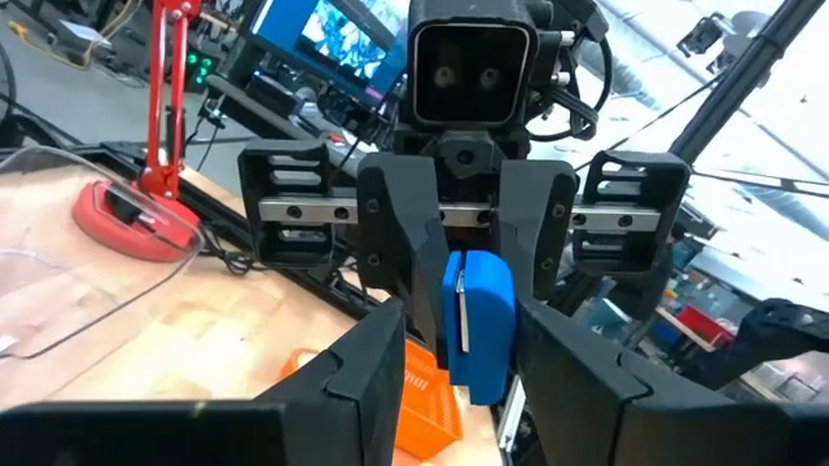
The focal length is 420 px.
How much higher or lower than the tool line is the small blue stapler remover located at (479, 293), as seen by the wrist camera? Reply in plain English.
In the wrist camera image, the vertical offset of the small blue stapler remover located at (479, 293) from the gripper's pointing line is 0.9 centimeters up.
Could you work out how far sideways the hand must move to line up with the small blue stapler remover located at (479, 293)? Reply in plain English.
The left-right offset of the small blue stapler remover located at (479, 293) with respect to the end effector is 0.5 centimeters to the right.
